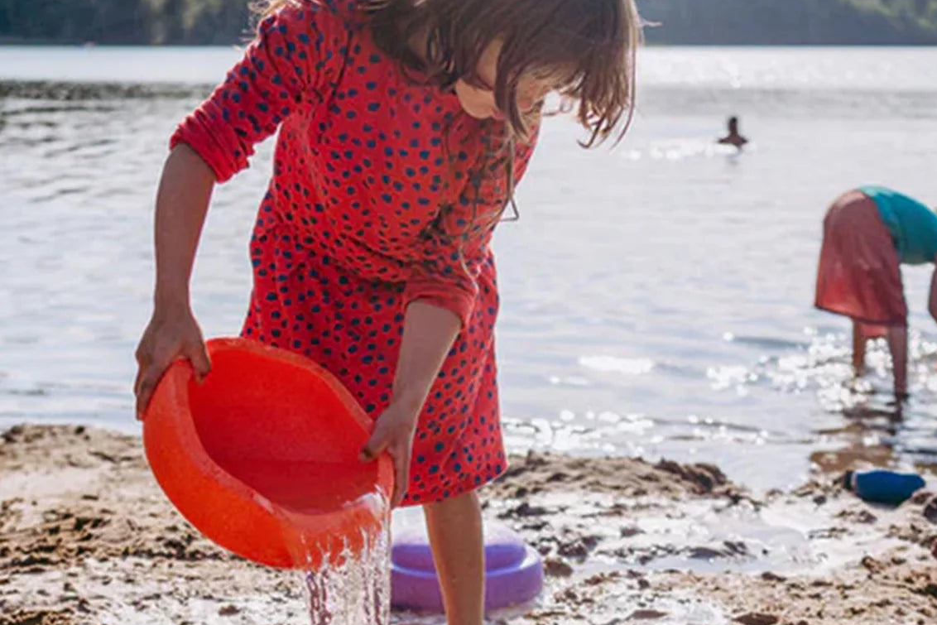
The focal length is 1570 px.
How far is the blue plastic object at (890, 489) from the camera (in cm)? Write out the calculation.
Endpoints: (846, 476), (923, 487)
Real size ≈ 27.1 cm
Apparent size = √((923 − 846)² + (487 − 476)²) = 78 px
Depth = focal length × real size ÷ apparent size = 1570 × 27.1 ÷ 78 = 545.5 cm
